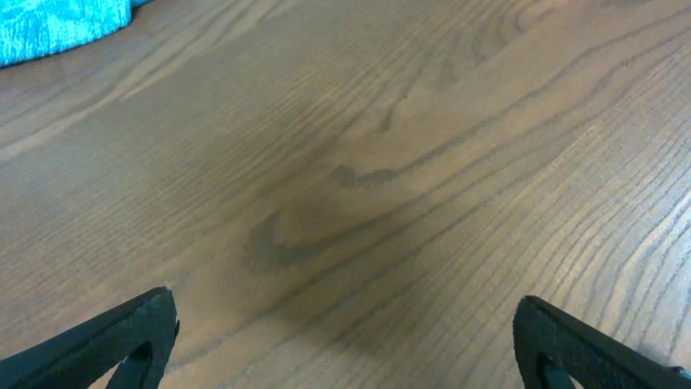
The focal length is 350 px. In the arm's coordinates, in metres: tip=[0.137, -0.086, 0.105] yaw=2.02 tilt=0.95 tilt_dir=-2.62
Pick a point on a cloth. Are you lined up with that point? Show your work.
Cloth: at (46, 26)
Where the gripper would land if it went straight down: (363, 357)
Gap right in the image: about -0.285 m
Gap up in the image: about 0.275 m
Image right, in the arm's axes = (cos(yaw), sin(yaw)) = (cos(2.02), sin(2.02)) = (-0.434, 0.901)
Image up, in the arm's axes = (-sin(yaw), cos(yaw)) = (-0.901, -0.434)
Move = gap right * image right + gap up * image up = -0.285 * (-0.434, 0.901) + 0.275 * (-0.901, -0.434) = (-0.124, -0.376) m
New position = tip + move = (0.137, -0.086) + (-0.124, -0.376) = (0.013, -0.462) m
Distance to move = sqrt((-0.124)^2 + (-0.376)^2) = 0.396 m
Lined up (within 0.02 m)? 0.396 >= 0.02, so no
